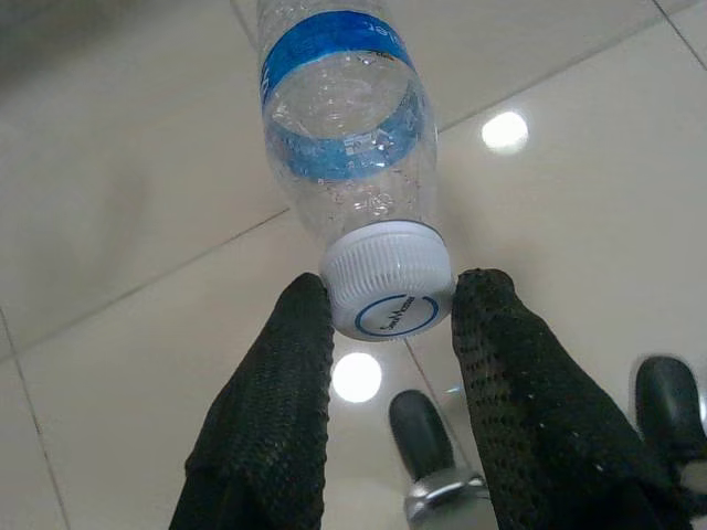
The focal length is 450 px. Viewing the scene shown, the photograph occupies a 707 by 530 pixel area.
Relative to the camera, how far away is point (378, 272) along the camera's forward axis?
0.294 feet

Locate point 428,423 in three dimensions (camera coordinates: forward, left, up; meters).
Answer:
(0.562, -0.090, -0.196)

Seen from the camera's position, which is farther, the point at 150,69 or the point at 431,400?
the point at 150,69

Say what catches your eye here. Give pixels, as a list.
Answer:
- clear plastic bottle [343, 131]

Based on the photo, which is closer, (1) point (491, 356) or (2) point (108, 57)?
(1) point (491, 356)

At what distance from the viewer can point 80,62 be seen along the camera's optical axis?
858 millimetres

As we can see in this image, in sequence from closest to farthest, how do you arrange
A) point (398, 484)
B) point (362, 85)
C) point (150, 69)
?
1. point (362, 85)
2. point (398, 484)
3. point (150, 69)

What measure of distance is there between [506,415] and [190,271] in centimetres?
67.0

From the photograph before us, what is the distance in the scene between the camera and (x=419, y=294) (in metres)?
0.092

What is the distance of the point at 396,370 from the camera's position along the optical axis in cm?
60.5

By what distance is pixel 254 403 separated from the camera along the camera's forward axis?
61 mm

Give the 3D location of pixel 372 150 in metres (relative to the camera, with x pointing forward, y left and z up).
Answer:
(0.109, -0.004, 0.029)

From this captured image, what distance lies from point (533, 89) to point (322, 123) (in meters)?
0.623

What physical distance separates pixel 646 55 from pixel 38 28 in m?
1.090

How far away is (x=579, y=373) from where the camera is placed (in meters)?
0.069

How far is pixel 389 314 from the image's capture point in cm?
9.7

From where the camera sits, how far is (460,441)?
57.7cm

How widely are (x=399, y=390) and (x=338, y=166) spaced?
20.89 inches
